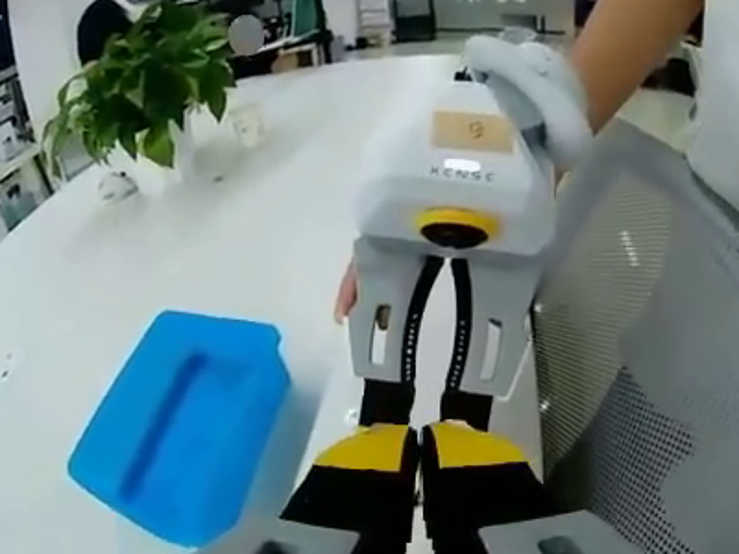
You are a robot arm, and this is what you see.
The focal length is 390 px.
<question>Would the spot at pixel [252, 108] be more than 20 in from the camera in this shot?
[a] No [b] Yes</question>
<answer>[b]</answer>
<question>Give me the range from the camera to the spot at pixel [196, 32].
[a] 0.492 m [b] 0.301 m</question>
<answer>[a]</answer>
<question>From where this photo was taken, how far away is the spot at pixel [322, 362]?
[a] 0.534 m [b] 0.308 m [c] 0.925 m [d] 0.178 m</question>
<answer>[b]</answer>
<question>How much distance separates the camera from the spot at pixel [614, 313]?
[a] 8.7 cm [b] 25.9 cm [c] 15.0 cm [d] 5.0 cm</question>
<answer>[b]</answer>
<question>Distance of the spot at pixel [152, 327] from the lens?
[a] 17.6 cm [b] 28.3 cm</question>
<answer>[b]</answer>
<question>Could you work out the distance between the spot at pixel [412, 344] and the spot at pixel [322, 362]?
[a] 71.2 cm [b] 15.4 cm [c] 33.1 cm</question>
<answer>[b]</answer>
